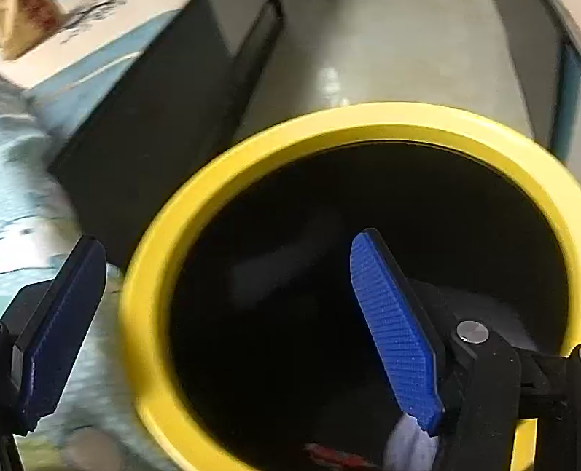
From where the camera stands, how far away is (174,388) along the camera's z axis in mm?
213

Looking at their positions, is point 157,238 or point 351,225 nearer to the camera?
point 157,238

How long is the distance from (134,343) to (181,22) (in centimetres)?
77.5

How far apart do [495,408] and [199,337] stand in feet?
0.800

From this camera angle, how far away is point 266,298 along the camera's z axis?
1.230ft

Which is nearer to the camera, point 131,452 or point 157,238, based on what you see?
point 131,452

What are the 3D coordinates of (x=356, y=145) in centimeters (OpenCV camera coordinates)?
(4.8, -6.2, 31.5)

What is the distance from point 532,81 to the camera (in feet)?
2.377

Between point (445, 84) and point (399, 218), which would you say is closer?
point (399, 218)

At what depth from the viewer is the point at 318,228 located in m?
0.358

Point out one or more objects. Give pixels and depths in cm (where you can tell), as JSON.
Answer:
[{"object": "small red scrap", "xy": [336, 456], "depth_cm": 36.3}, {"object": "yellow ring", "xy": [369, 127]}]

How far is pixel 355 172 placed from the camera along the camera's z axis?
1.080 feet

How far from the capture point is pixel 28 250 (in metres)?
0.231

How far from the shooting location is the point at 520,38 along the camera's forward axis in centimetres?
76.1

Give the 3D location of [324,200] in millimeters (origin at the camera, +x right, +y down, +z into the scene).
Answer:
(26, -26, 343)

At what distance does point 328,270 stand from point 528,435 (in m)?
0.249

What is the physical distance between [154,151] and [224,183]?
21.85 inches

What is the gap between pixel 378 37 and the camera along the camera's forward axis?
1293 mm
